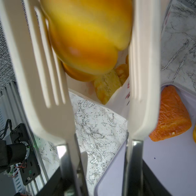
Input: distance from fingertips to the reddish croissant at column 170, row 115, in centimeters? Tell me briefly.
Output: The distance from the fingertips to the reddish croissant at column 170, row 115 is 23.7 centimeters.
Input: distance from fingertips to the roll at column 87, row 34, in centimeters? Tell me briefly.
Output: The distance from the fingertips to the roll at column 87, row 34 is 8.9 centimeters.
